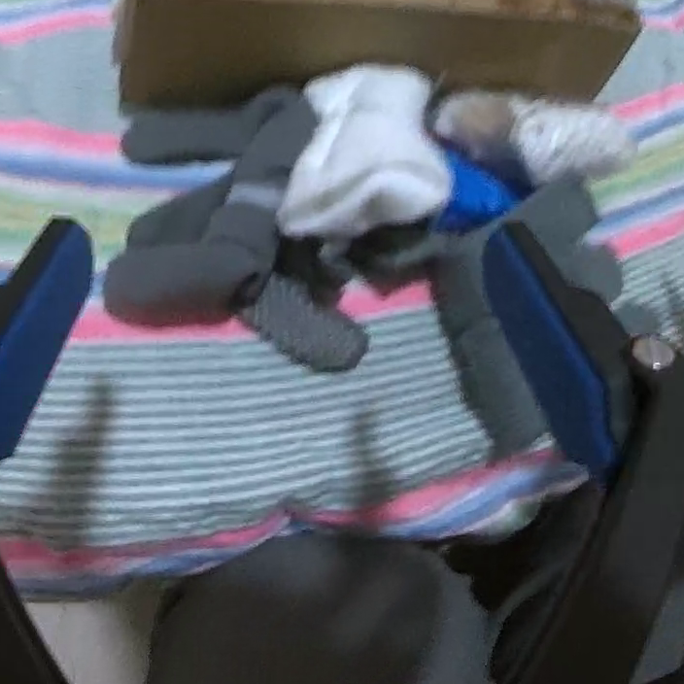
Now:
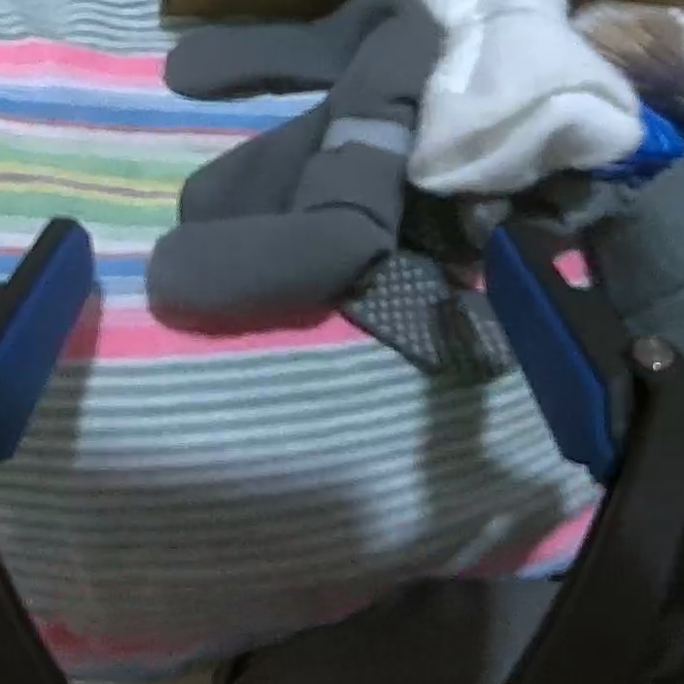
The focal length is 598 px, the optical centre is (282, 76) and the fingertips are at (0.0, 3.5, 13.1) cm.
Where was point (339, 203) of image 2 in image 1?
[230, 239]
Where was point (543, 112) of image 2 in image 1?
[366, 183]
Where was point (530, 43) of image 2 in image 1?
[368, 132]
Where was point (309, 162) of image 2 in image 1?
[215, 212]
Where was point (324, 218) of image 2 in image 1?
[218, 249]
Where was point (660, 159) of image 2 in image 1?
[482, 216]
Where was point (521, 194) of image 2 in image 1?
[359, 239]
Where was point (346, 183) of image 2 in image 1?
[235, 226]
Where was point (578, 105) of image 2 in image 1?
[390, 179]
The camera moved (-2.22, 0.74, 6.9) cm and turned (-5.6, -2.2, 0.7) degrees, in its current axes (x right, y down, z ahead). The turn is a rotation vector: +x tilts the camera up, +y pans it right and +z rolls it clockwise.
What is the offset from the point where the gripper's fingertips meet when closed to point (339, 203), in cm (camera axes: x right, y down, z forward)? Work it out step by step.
Same point in image 1: (230, 239)
Lens distortion: small
Without the rotation = (230, 239) rotated by (5.6, 2.2, -0.7) degrees = (256, 178)
Shift in x = 256 - 339 = -83 px
Pixels from centre = 256 - 282 = -26 px
Depth = (focal length * move right - pixels from centre * move ahead) / shift = (598 * (-2.22) - (-26) * 6.9) / (-83) = (-1327.56 - (-179.4)) / (-83) = -1148.16 / (-83) = 13.8 cm
Right of the camera = (x - centre x) * depth / focal length = (339 - 282) * 13.8 / 598 = 1.3 cm
Down from the camera = (y - centre y) * depth / focal length = (203 - 76) * 13.8 / 598 = 2.9 cm
From the fingertips = (right, down, depth) - fingertips = (1.3, 2.9, 13.8) - (0.0, 3.5, 13.1) = (1.3, -0.6, 0.7) cm
Between the fingers? maybe
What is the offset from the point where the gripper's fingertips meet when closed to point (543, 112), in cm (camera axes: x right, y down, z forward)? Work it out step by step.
Same point in image 1: (366, 183)
Lens distortion: too large to triangulate
Depth by eye ≈ 12.1 cm
Right of the camera ≈ 5.7 cm
Down from the camera ≈ 0.8 cm
From the fingertips = (right, down, depth) - fingertips = (5.7, 0.8, 12.1) - (0.0, 3.5, 13.1) = (5.7, -2.7, -1.0) cm
Between the fingers? no
